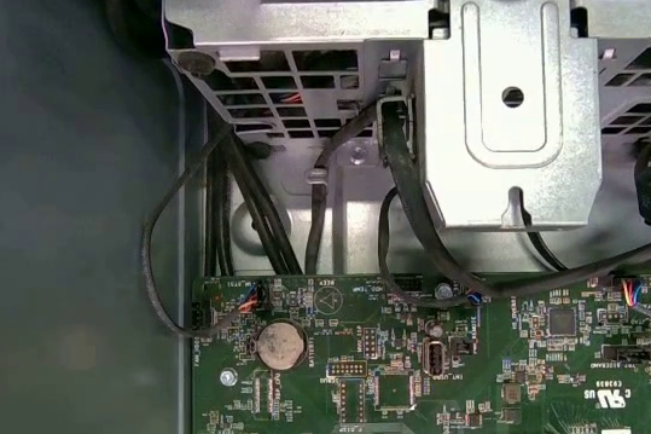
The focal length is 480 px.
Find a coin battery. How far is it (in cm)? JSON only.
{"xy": [282, 343], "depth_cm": 20.3}
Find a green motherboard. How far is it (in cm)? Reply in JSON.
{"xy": [463, 378], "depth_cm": 20.8}
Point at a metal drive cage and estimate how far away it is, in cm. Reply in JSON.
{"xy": [510, 99], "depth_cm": 13.2}
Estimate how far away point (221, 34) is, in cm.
13.4
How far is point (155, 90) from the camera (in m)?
0.18
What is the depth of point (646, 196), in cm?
17.6
